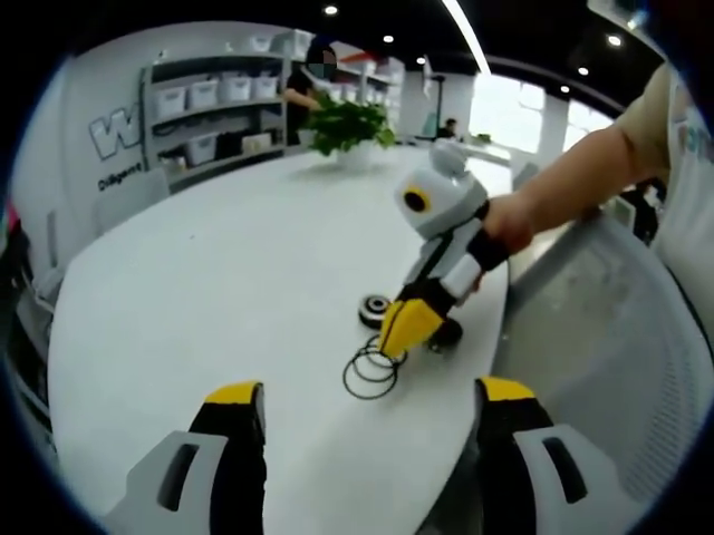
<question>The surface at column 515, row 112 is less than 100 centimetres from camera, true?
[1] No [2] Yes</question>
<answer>1</answer>
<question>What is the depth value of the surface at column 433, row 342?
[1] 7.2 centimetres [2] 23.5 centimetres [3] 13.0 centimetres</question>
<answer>2</answer>
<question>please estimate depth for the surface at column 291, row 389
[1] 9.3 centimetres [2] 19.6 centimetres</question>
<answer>2</answer>
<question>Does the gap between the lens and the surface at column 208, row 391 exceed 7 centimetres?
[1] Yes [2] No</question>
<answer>1</answer>
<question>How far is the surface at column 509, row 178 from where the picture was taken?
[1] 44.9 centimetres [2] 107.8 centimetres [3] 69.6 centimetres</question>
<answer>2</answer>
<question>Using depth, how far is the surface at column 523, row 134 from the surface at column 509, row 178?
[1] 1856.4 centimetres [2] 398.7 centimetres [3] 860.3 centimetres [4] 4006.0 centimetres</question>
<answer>2</answer>
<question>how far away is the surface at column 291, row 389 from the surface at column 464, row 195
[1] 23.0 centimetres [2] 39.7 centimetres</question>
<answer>1</answer>
